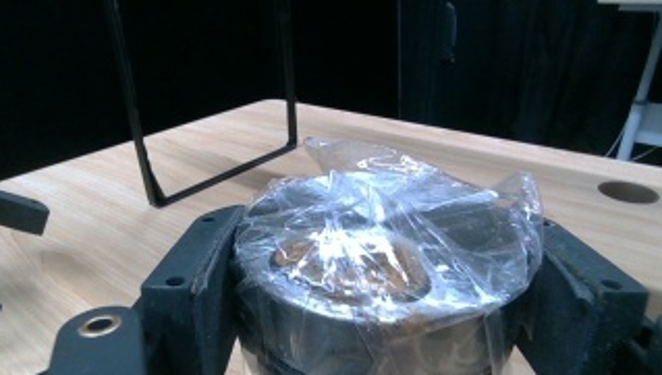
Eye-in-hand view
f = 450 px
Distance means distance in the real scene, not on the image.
**Question:** distance the point at <23, 158> and the point at <555, 361>
Tell me briefly.
**Answer:** roughly 134.6 centimeters

**Question:** At what distance from the camera does the point at <285, 9> appear? Answer in a sentence.
**Answer:** That's 48.9 centimeters.

**Question:** How far does the point at <23, 158> lie from the point of view of this shot? Tell me briefly.
**Answer:** Around 114.1 centimeters.

